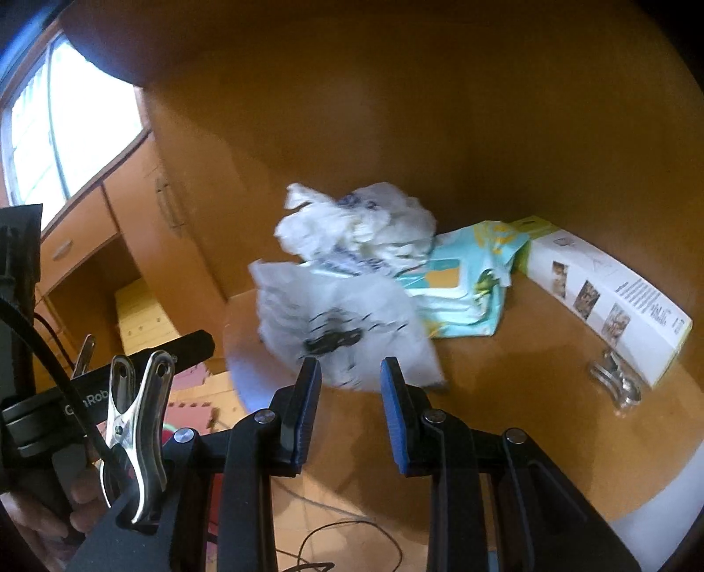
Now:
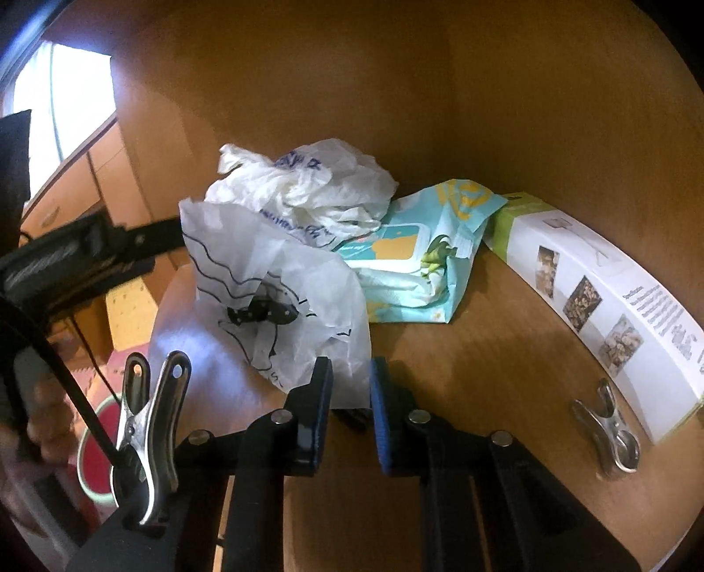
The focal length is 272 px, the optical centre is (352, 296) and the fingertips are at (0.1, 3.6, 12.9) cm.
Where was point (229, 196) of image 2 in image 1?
[304, 230]
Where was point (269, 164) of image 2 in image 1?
[335, 204]
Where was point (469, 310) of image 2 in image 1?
[507, 323]
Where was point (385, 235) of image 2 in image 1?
[434, 267]
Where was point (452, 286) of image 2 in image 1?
[497, 307]
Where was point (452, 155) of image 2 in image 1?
[474, 188]
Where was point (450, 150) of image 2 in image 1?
[473, 184]
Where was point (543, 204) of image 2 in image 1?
[551, 226]
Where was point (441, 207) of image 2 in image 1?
[480, 245]
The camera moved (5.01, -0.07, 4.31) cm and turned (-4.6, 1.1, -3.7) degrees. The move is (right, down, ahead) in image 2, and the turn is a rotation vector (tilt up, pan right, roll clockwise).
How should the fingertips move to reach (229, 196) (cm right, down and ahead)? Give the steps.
In image 1: (304, 230)
Lens distortion: too large to triangulate
Depth ≈ 17.9 cm
Right of the camera ≈ -9.3 cm
Down from the camera ≈ -7.5 cm
Offset = (right, down, depth) - fingertips = (-9.3, -7.5, 17.9) - (0.1, 3.6, 12.9) = (-9.4, -11.1, 5.0) cm
Between the fingers? no
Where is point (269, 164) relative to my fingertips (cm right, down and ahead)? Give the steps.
In image 1: (335, 204)
Lens distortion: too large to triangulate
Depth ≈ 18.6 cm
Right of the camera ≈ -6.4 cm
Down from the camera ≈ -10.2 cm
Offset = (right, down, depth) - fingertips = (-6.4, -10.2, 18.6) - (0.1, 3.6, 12.9) = (-6.5, -13.8, 5.7) cm
Between the fingers? no
